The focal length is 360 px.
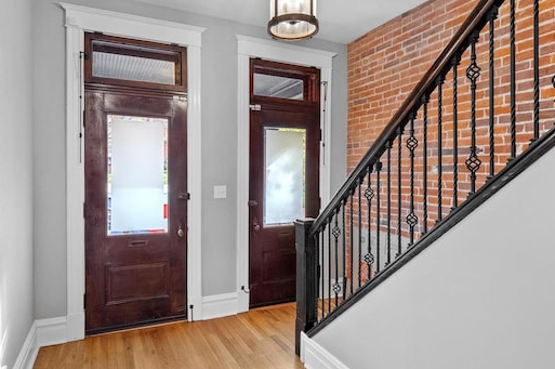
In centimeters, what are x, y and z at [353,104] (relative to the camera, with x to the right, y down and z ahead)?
(84, -90, 410)

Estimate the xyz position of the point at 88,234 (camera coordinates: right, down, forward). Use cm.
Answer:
(-160, 42, 291)

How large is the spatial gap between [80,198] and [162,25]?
1.68 m

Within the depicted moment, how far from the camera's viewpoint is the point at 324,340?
2397 millimetres

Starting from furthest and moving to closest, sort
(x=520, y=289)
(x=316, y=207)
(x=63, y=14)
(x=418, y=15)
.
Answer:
1. (x=316, y=207)
2. (x=418, y=15)
3. (x=63, y=14)
4. (x=520, y=289)

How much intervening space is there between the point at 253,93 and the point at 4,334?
2783 millimetres

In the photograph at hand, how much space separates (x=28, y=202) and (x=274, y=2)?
2.21 metres

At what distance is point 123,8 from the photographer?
119 inches

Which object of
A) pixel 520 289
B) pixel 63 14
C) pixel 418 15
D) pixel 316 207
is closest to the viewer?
pixel 520 289

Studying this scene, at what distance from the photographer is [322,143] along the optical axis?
4007 mm

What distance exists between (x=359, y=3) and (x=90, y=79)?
7.97ft

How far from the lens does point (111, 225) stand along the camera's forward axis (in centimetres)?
301

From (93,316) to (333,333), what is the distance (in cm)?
202

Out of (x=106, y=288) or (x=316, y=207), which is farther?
(x=316, y=207)

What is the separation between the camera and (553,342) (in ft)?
4.06

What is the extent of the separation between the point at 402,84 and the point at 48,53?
10.2 ft

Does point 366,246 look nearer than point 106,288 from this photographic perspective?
No

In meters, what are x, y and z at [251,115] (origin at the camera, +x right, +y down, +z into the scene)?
(-0.27, -0.70, 3.61)

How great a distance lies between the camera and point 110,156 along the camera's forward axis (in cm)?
299

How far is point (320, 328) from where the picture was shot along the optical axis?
243 centimetres

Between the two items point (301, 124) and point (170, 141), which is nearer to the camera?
point (170, 141)

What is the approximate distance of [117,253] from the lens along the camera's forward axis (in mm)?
3026

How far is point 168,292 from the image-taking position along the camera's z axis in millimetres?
3233
